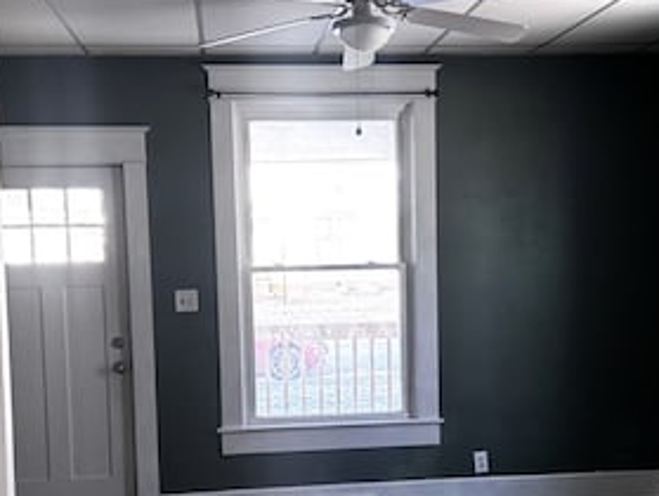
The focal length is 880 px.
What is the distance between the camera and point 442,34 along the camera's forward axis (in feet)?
14.5

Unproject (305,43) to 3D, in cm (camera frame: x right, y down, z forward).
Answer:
(-11, -101, 452)

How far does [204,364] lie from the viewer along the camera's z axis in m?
4.82

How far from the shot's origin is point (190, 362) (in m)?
4.82

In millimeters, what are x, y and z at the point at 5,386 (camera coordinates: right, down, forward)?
(-397, 171, 1075)

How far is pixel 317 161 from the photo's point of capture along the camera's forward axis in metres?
4.94

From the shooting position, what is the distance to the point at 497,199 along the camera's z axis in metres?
4.99

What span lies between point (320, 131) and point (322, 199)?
14.7 inches

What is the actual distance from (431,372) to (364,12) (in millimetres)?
2260

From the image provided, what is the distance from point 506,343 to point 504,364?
0.40ft

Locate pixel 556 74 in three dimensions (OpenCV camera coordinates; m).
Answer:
(1.28, -0.96, 5.01)

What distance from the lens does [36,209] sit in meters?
4.81

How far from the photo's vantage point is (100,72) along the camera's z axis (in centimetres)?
479

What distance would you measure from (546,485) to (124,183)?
2.93 m

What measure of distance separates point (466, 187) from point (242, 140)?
1274mm

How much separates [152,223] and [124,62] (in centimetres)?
86

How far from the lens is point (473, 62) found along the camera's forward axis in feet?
16.3

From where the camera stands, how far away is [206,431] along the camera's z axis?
481 centimetres
